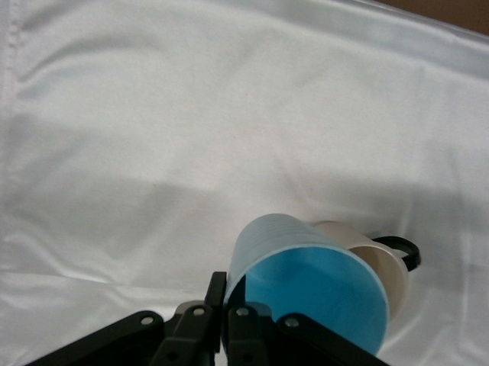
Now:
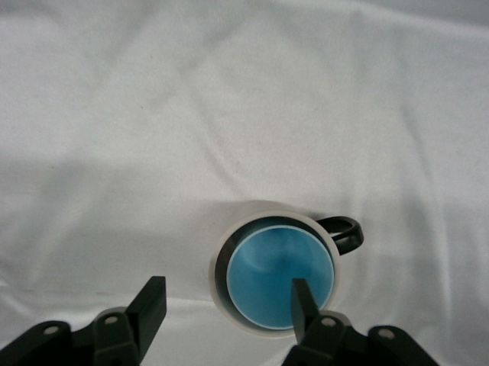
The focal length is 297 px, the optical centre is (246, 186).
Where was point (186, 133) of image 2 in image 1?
[271, 162]
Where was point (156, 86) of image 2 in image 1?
[248, 120]
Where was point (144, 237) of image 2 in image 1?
[228, 246]
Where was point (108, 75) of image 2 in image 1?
[208, 108]
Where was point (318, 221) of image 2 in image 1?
[374, 239]
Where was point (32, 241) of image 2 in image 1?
[131, 246]
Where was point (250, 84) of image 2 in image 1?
[327, 123]
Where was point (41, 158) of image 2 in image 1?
[144, 177]
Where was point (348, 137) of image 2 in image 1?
[402, 171]
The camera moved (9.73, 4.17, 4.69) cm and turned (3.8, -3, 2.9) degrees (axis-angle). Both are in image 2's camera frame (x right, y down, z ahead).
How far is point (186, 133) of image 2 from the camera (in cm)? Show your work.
Same point in image 1: (271, 162)
Lens distortion: small
Corrected for the turn = (271, 162) rotated by (-3.8, 3, -2.9) degrees = (286, 180)
Disparity in x = 286 - 186 = 100 px
Pixels from centre = 286 - 246 = 40 px
Depth = (focal length * move right - pixels from centre * move ahead) / disparity = (297 * 9.73 - 40 * 4.69) / 100 = (2889.81 - 187.6) / 100 = 2702.21 / 100 = 27.0 cm
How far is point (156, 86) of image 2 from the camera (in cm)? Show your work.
Same point in image 1: (248, 120)
Lens distortion: small
Corrected for the turn = (248, 120) rotated by (-3.8, 3, -2.9) degrees = (261, 140)
Disparity in x = 261 - 156 = 105 px
Pixels from centre = 261 - 246 = 15 px
Depth = (focal length * move right - pixels from centre * move ahead) / disparity = (297 * 9.73 - 15 * 4.69) / 105 = (2889.81 - 70.35) / 105 = 2819.46 / 105 = 26.9 cm
